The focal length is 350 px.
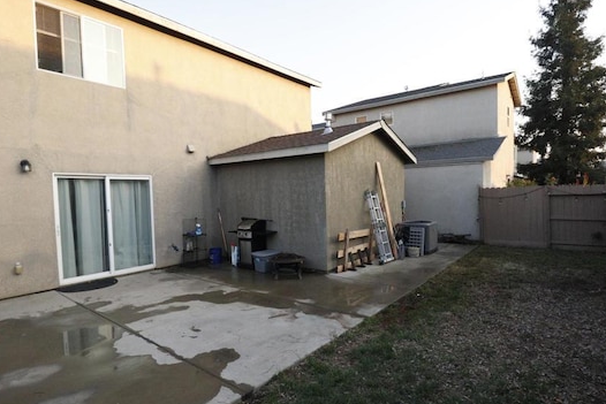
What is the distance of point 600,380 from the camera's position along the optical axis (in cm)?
316

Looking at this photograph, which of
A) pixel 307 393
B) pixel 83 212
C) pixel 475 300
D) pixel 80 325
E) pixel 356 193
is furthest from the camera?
pixel 356 193

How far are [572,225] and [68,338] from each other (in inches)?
469

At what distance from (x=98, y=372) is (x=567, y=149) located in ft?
63.0

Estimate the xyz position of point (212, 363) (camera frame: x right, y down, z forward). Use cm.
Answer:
(-93, 166, 355)

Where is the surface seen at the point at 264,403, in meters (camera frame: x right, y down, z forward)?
(-0.32, 1.67, 2.83)

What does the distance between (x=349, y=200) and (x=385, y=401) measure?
5.72 metres

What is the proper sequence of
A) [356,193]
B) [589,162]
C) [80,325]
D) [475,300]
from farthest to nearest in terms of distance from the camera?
[589,162] → [356,193] → [475,300] → [80,325]

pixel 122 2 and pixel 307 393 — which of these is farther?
pixel 122 2

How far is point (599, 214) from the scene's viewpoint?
31.0 ft

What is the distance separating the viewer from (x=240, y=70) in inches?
413

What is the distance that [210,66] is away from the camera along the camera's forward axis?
381 inches

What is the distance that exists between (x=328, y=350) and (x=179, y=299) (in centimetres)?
309

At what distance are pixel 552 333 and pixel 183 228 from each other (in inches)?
305

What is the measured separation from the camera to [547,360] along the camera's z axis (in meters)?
3.56

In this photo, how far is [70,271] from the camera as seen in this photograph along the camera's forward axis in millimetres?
6878

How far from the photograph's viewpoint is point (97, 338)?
168 inches

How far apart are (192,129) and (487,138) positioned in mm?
11669

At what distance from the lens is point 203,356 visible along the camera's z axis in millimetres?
3704

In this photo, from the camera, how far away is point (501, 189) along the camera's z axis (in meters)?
11.0

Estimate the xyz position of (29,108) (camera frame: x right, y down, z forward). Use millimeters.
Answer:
(-4914, -1666, 6394)

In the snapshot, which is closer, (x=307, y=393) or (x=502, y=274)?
(x=307, y=393)

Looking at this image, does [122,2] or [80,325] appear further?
[122,2]
